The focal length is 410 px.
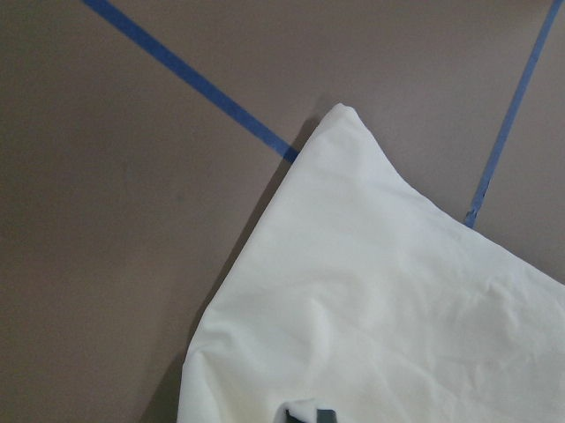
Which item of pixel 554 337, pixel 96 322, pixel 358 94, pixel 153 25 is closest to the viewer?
pixel 96 322

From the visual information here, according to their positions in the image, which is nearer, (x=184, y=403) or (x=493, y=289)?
(x=184, y=403)

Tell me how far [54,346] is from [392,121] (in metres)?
0.264

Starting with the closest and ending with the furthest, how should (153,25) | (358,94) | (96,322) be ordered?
(96,322), (153,25), (358,94)

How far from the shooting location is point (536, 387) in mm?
329

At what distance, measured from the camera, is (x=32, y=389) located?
203 millimetres

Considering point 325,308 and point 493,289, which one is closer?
point 325,308

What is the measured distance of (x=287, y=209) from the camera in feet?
0.862

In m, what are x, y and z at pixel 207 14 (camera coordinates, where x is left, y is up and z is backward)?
(0.049, 0.129, -0.266)

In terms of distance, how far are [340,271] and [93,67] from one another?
0.630 ft

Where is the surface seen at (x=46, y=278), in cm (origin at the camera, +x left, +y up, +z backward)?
(12.2, -3.4, -21.2)

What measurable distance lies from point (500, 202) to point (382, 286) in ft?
0.475

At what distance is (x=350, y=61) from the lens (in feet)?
0.998

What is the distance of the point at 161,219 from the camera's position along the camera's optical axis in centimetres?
23.8

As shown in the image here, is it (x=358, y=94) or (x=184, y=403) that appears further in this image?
(x=358, y=94)

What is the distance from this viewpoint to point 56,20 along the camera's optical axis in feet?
0.753

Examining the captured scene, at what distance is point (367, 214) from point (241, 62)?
0.132 metres

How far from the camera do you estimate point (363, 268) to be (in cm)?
27.4

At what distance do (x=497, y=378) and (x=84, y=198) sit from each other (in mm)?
317

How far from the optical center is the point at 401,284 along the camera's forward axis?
285 mm

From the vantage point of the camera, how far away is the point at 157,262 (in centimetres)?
23.4

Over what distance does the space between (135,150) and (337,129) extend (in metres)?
0.132

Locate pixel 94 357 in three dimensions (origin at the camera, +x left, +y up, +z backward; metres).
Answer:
(0.099, -0.075, -0.215)
